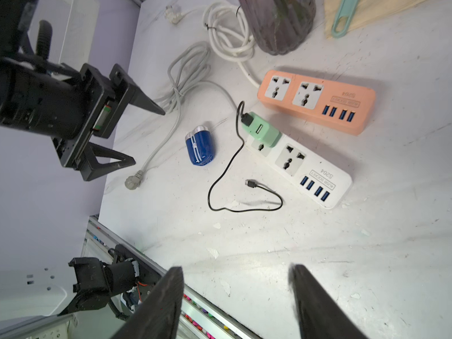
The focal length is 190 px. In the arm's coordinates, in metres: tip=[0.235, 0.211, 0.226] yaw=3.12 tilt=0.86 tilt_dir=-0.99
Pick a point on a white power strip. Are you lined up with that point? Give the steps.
White power strip: at (321, 181)
Where the gripper would land, going straight down: (318, 234)
Offset right in the picture ~ 0.014 m
Offset up in the picture ~ 0.066 m
Picture right, in the arm's axes = (cos(yaw), sin(yaw)) = (cos(3.12), sin(3.12)) = (-1.000, 0.022)
Picture up, in the arm's axes = (-sin(yaw), cos(yaw)) = (-0.022, -1.000)
Move = offset right * picture right + offset up * picture up = 0.014 * (-1.000, 0.022) + 0.066 * (-0.022, -1.000) = (-0.015, -0.066) m
Goal = tip + move = (0.235, 0.211) + (-0.015, -0.066) = (0.220, 0.145) m
Length of the move = sqrt((-0.015)**2 + (-0.066)**2) = 0.068 m
Lined up (within 0.02 m)? 0.068 >= 0.02, so no
